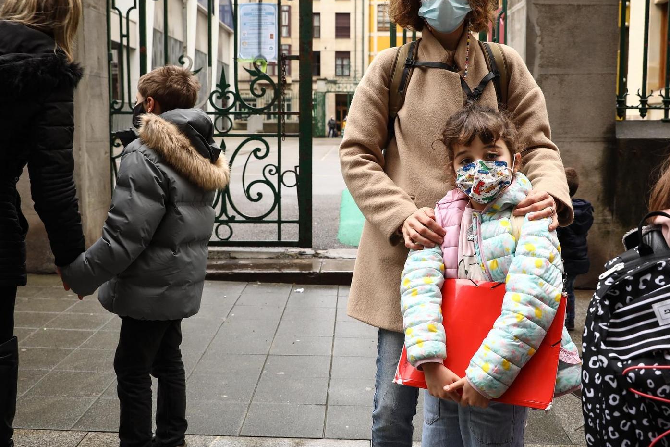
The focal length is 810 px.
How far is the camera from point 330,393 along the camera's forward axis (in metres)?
4.41

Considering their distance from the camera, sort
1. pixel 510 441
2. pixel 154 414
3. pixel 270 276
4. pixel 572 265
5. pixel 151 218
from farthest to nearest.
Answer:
1. pixel 270 276
2. pixel 572 265
3. pixel 154 414
4. pixel 151 218
5. pixel 510 441

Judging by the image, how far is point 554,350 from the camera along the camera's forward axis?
7.19 feet

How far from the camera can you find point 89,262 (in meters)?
3.19

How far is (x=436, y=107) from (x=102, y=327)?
368cm

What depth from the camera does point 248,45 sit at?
24.4ft

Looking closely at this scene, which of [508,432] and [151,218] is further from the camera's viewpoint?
[151,218]

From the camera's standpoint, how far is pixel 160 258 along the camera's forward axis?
3.34 metres

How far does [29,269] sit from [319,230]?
348 centimetres

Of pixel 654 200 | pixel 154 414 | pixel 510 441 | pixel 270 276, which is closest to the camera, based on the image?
pixel 654 200

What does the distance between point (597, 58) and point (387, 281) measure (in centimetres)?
444

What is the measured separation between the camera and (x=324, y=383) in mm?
4558

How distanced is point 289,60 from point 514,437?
19.9ft

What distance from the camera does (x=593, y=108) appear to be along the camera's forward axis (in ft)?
21.1

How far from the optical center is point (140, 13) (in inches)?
282

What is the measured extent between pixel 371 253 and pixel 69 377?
2.58m

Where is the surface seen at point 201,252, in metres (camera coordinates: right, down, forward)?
(-0.57, 0.12, 3.52)

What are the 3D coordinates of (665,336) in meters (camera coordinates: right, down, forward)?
(0.68, 0.23, 1.67)

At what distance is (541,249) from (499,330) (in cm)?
24

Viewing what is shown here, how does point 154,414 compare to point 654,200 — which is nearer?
point 654,200

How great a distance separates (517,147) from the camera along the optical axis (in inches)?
95.4

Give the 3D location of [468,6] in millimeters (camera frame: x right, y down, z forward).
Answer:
(433, -705, 2609)

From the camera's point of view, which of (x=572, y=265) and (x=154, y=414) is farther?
(x=572, y=265)
